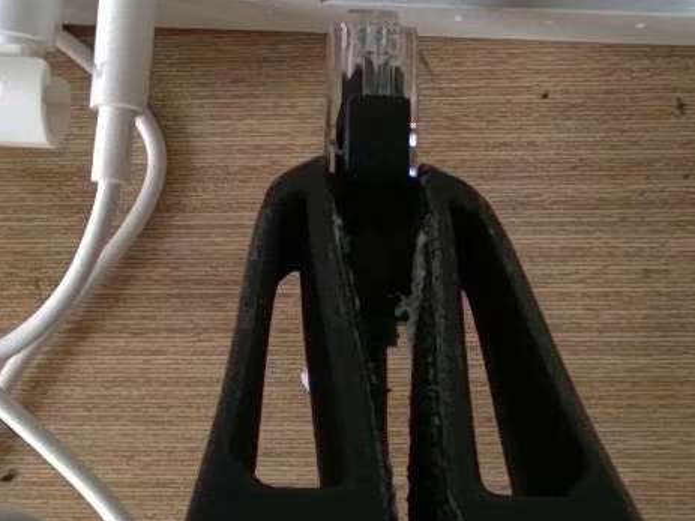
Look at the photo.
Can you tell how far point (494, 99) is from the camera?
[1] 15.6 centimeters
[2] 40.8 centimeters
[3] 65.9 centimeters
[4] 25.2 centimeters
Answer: 1
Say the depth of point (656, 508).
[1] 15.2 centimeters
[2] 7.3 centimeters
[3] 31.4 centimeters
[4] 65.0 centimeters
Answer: 1
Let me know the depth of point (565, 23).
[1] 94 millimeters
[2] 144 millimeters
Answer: 2
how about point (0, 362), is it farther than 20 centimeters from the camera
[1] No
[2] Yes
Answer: 1
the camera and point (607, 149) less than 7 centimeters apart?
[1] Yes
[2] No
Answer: 2
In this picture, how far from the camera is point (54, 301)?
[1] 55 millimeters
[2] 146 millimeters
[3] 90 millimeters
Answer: 2
